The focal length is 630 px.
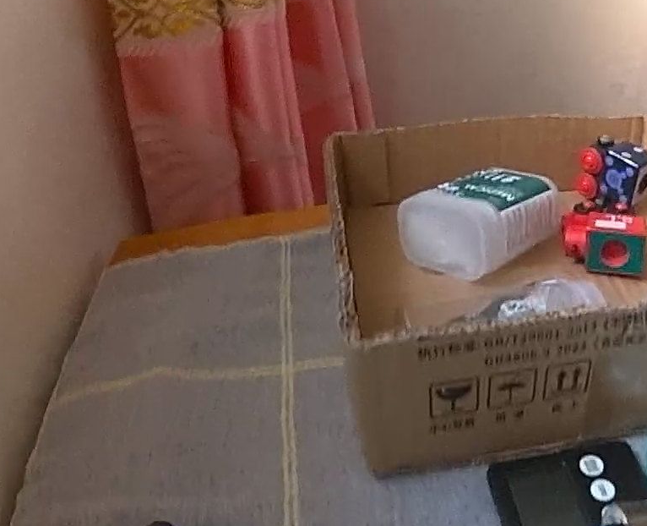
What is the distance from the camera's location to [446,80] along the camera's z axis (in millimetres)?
1134

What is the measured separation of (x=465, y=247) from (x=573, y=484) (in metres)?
0.155

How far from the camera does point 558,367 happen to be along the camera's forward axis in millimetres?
238

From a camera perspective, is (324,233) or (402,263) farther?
(324,233)

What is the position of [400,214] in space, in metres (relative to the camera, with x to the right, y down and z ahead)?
(0.046, -0.030, 0.379)

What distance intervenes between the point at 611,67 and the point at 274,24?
2.803 feet

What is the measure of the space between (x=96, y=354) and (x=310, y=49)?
19.06 inches

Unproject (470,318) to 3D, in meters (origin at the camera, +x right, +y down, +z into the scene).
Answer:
(0.078, 0.029, 0.329)

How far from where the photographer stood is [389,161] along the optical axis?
0.454 m

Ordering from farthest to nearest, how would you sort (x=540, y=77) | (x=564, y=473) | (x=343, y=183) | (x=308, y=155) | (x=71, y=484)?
(x=540, y=77) > (x=308, y=155) > (x=343, y=183) > (x=71, y=484) > (x=564, y=473)

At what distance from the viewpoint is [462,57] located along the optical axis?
111.2 cm

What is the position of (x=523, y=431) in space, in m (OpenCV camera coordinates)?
(0.087, 0.072, 0.257)

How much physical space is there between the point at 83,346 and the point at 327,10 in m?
0.497

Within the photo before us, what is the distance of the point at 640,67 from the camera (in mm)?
1116

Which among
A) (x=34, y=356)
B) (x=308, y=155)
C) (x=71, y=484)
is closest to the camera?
(x=71, y=484)

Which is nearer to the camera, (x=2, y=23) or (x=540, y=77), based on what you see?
(x=2, y=23)

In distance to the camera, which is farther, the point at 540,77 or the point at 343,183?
the point at 540,77

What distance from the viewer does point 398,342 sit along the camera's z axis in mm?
227

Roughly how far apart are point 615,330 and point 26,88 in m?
0.390

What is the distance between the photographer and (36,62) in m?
0.408

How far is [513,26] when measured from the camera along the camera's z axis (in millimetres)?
1085

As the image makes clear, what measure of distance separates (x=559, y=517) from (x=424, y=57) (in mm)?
1010

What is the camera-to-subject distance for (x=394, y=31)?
108.6 cm
